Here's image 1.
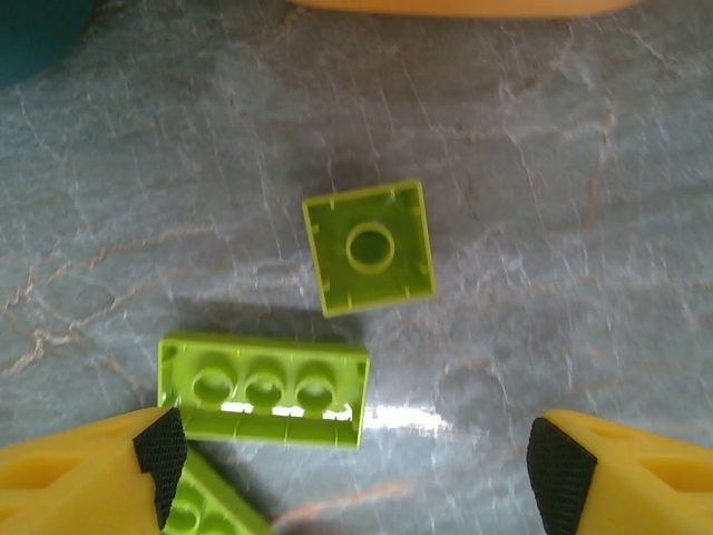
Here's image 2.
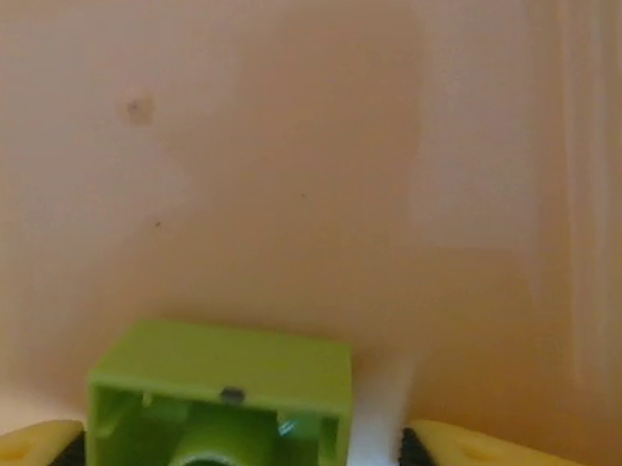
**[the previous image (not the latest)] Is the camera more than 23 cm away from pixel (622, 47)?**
No

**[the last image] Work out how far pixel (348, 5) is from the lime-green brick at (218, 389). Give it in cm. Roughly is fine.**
Estimated: 5 cm.

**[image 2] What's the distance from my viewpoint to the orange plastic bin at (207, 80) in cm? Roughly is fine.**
9 cm, roughly.

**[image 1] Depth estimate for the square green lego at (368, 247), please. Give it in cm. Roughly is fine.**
It's 12 cm away.

